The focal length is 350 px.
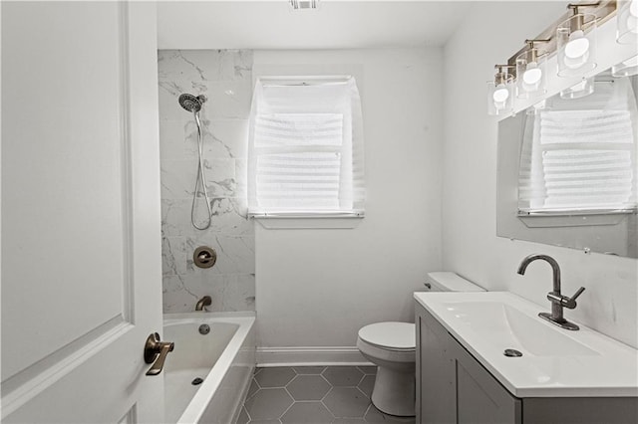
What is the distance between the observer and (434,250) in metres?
2.74

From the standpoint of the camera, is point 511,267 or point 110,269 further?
point 511,267

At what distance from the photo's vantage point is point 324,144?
2691mm

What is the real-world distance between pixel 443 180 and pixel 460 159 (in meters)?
0.36

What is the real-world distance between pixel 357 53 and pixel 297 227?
144 centimetres

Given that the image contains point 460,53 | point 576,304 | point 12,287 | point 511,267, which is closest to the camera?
point 12,287

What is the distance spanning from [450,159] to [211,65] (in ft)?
6.43

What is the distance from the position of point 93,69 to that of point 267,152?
6.72 ft

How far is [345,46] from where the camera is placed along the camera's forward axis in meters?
2.66

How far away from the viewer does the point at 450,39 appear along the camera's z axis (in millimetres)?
2555

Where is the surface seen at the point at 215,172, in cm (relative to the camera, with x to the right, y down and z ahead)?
(-81, -31, 273)

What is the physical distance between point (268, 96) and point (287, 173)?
624 millimetres

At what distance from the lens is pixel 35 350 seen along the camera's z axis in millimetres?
511

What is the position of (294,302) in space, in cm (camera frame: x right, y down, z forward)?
(-19, 71, 276)

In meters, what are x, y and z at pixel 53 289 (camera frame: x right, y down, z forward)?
(-0.41, 0.12, 0.54)

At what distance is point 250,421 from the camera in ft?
6.68

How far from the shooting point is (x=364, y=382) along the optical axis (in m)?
2.45

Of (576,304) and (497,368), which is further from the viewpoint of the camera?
(576,304)

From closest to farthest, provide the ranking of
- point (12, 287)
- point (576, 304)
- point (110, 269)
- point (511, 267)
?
point (12, 287), point (110, 269), point (576, 304), point (511, 267)

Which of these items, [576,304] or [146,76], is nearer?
[146,76]

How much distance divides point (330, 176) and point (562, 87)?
1624mm

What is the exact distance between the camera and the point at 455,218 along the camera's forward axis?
97.3 inches

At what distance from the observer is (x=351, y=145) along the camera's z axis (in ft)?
8.92
